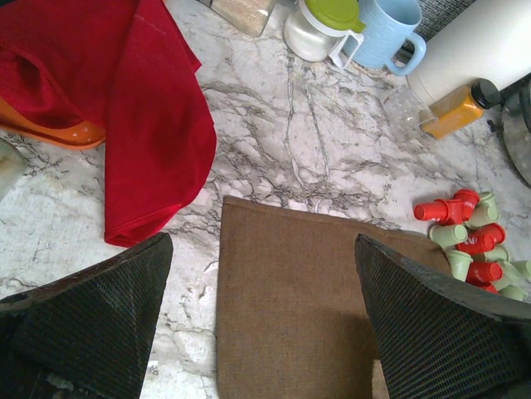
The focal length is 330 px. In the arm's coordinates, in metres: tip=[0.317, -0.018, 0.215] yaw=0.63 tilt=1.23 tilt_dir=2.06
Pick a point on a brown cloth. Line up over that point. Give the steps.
Brown cloth: pixel (295, 336)
Where the gripper would land: (182, 278)
Error right in the picture ≈ 0.128 m
Error up in the picture ≈ -0.059 m
Picture right, in the arm's axes = (cos(yaw), sin(yaw)) = (cos(0.63), sin(0.63)) = (0.808, 0.589)
Picture up, in the arm's axes = (-sin(yaw), cos(yaw)) = (-0.589, 0.808)
Move = error right · picture right + error up · picture up = 0.128 · (0.808, 0.589) + (-0.059) · (-0.589, 0.808) = (0.138, 0.028) m
New position = tip + move = (0.317, -0.018) + (0.138, 0.028) = (0.455, 0.010) m
Distance to move = √(0.138² + 0.028²) = 0.141 m
Lined up to begin with (within 0.02 m)? 0.141 ≥ 0.02, so no
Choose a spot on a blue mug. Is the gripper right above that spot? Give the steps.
Blue mug: pixel (392, 21)
Where the gripper would land: (182, 278)
Error right in the picture ≈ 0.244 m
Error up in the picture ≈ 0.350 m
Picture right, in the arm's axes = (cos(yaw), sin(yaw)) = (cos(0.63), sin(0.63)) = (0.808, 0.589)
Picture up, in the arm's axes = (-sin(yaw), cos(yaw)) = (-0.589, 0.808)
Move = error right · picture right + error up · picture up = 0.244 · (0.808, 0.589) + 0.350 · (-0.589, 0.808) = (-0.009, 0.427) m
New position = tip + move = (0.317, -0.018) + (-0.009, 0.427) = (0.308, 0.409) m
Distance to move = √((-0.009)² + 0.427²) = 0.427 m
Lined up (within 0.02 m)? 0.427 ≥ 0.02, so no
